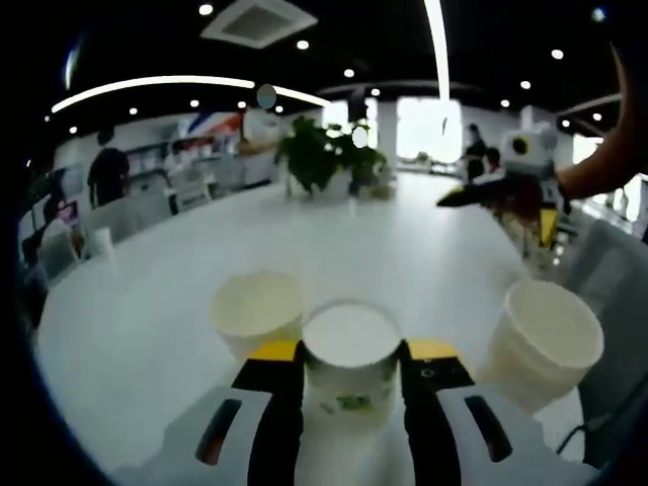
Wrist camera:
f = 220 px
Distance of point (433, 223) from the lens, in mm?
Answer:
Close to 526 mm.
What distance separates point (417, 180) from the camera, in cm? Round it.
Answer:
Around 130 cm.
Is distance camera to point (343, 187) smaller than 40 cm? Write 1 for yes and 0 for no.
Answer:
0
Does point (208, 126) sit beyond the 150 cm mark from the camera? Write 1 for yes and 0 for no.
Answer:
1
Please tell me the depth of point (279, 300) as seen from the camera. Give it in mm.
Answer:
Around 136 mm.
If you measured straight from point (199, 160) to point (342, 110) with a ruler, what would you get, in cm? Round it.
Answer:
Just about 370 cm.
